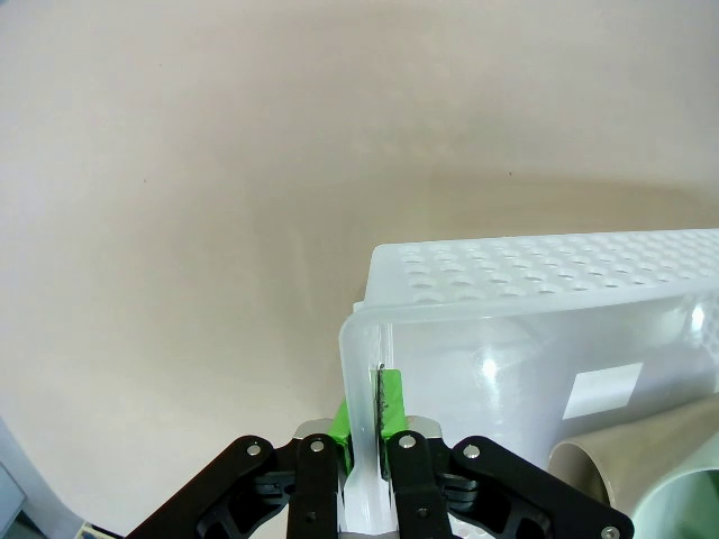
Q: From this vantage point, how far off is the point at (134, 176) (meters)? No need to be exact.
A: 0.19 meters.
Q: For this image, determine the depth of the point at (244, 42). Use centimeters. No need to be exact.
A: 16 centimeters.
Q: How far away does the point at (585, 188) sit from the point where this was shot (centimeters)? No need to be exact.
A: 17 centimeters.
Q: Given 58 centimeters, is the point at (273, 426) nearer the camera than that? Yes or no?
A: Yes.
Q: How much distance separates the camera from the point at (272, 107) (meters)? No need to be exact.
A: 0.17 meters.
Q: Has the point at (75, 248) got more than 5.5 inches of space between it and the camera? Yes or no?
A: Yes.
